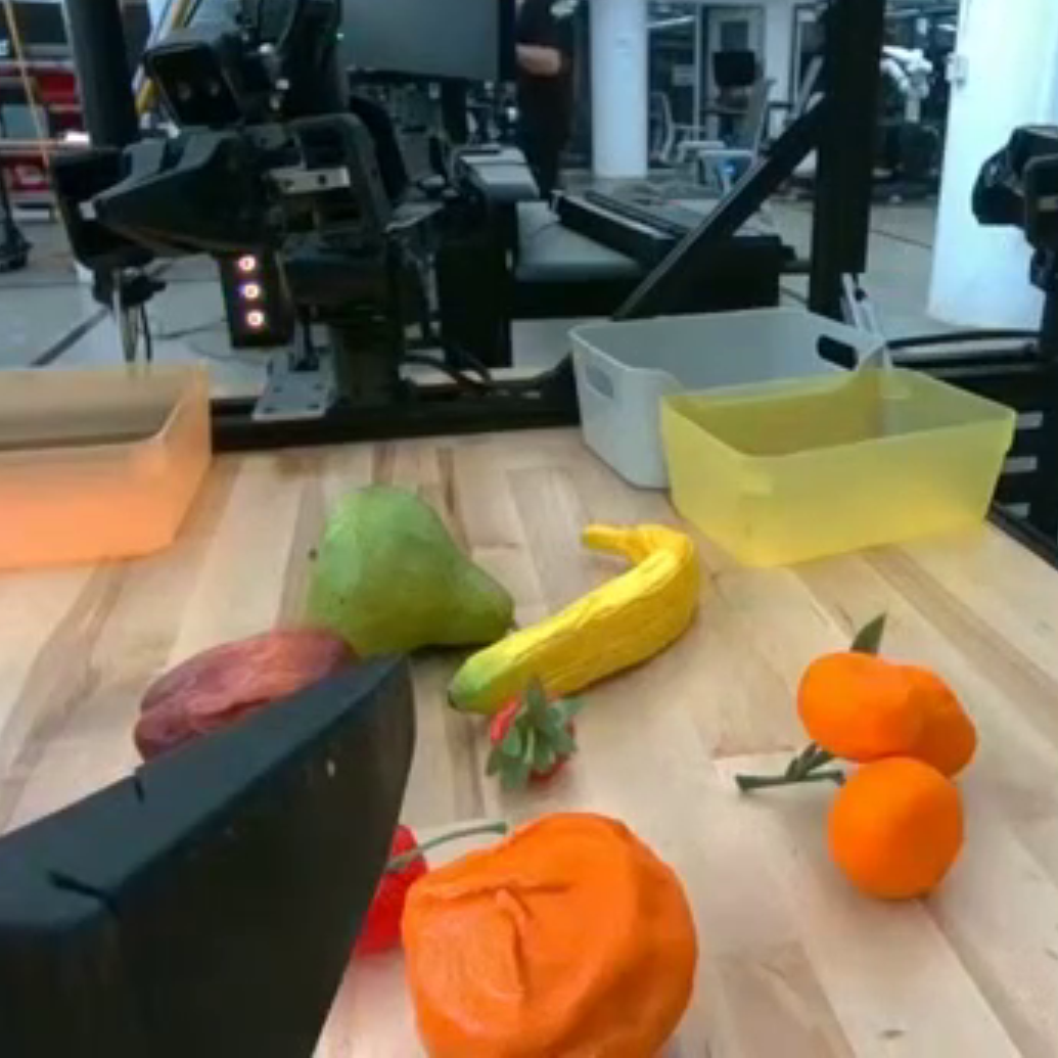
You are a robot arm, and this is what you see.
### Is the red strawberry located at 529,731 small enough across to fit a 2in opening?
yes

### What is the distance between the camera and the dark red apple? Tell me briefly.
13.4in from the camera.

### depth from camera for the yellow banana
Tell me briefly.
It's about 17.1in away.

